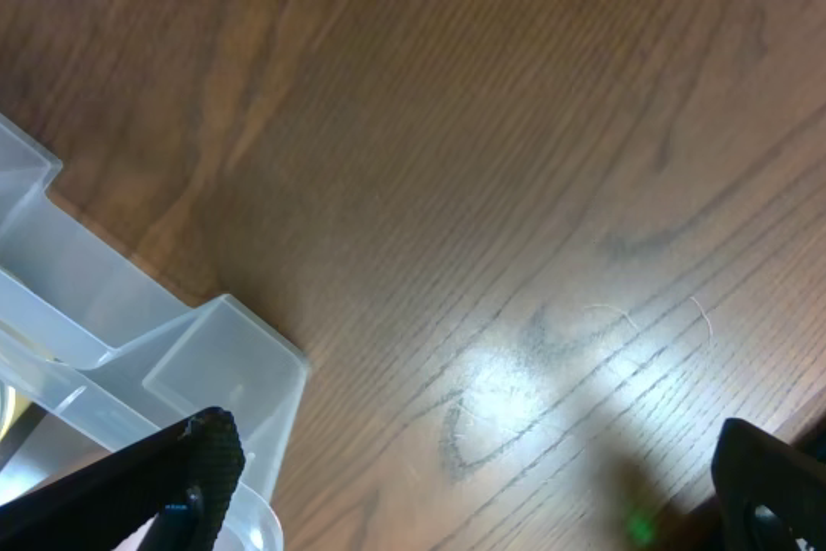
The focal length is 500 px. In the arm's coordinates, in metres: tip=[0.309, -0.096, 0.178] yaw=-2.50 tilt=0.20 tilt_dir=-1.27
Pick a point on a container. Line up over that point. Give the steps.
Container: at (123, 358)
Spot straight below the gripper: (448, 254)
Offset right in the picture: about -0.187 m
Offset up in the picture: about -0.060 m
Picture right, in the arm's axes = (cos(yaw), sin(yaw)) = (cos(-2.50), sin(-2.50)) = (-0.801, -0.598)
Picture up, in the arm's axes = (-sin(yaw), cos(yaw)) = (0.598, -0.801)
Move = offset right * picture right + offset up * picture up = -0.187 * (-0.801, -0.598) + (-0.060) * (0.598, -0.801) = (0.114, 0.160) m
Goal = tip + move = (0.309, -0.096) + (0.114, 0.160) = (0.423, 0.064) m
Distance to move = sqrt(0.114^2 + 0.160^2) = 0.196 m
Lined up already (within 0.02 m)? 0.196 >= 0.02, so no
